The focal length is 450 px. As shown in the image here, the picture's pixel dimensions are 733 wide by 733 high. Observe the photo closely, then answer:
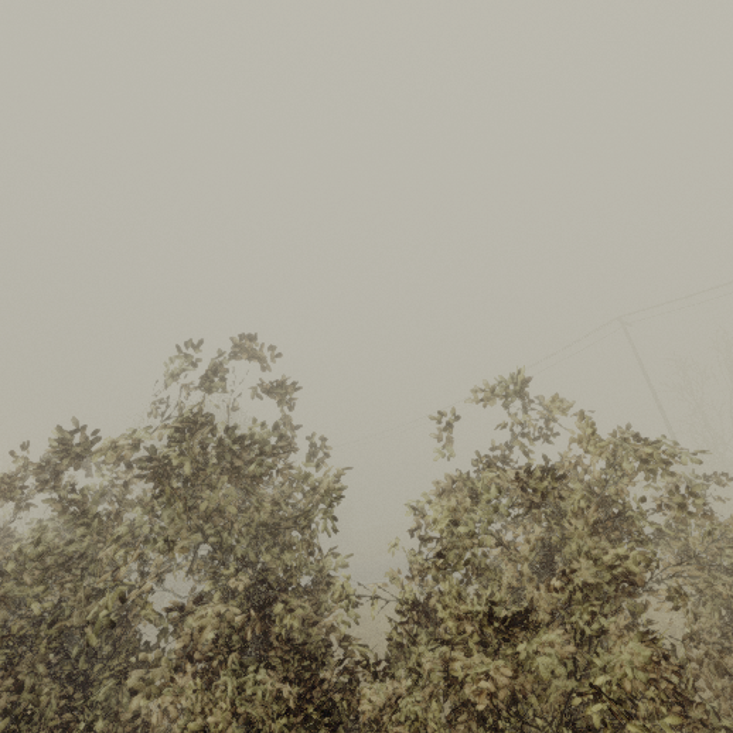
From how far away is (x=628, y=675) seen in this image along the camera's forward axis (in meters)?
3.32

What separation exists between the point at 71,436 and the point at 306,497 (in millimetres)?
3279

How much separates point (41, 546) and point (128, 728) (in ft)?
8.12

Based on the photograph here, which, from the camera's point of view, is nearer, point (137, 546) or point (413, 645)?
point (137, 546)

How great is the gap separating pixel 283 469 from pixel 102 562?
246 cm

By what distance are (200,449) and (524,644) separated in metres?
3.82

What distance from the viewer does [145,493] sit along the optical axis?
6699 mm

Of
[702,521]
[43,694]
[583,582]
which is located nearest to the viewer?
[583,582]

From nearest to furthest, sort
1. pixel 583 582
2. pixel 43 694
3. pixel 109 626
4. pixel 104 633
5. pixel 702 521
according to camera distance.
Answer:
pixel 109 626 → pixel 583 582 → pixel 43 694 → pixel 104 633 → pixel 702 521

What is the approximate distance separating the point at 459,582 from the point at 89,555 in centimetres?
497

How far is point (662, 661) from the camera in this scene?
3.58m

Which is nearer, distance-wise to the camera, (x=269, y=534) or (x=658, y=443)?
(x=658, y=443)

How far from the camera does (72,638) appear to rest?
246 inches

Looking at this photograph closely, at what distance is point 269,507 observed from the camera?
20.2 ft

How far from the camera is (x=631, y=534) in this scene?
5282 millimetres

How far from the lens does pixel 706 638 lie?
6.58 meters

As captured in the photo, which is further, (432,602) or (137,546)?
(432,602)

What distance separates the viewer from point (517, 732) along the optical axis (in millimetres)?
3950

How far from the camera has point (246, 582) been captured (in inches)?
194

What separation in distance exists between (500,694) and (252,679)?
2.30m

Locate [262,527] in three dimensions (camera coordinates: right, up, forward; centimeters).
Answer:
(-140, -215, 608)

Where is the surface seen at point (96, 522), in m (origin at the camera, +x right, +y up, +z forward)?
(-3.56, -2.07, 5.94)
